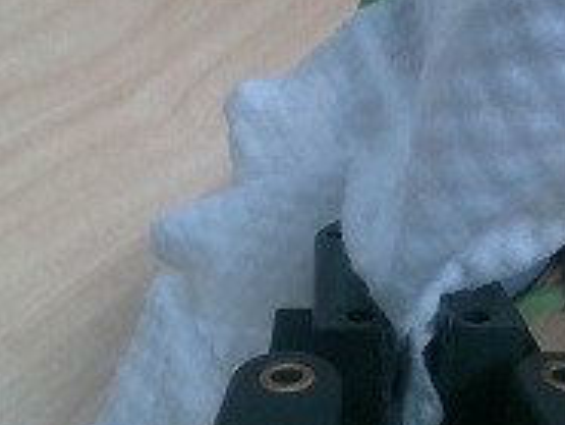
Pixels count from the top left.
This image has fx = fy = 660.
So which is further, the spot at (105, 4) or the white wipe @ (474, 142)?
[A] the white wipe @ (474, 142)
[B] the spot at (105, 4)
[B]
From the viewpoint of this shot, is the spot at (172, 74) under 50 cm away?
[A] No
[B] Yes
[B]
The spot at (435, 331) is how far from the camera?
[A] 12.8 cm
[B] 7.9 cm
[B]
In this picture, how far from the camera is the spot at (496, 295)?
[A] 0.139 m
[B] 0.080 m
[B]
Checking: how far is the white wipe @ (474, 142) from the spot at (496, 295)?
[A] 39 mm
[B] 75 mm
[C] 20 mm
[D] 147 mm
[C]
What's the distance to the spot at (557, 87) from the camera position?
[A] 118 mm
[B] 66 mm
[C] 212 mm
[B]
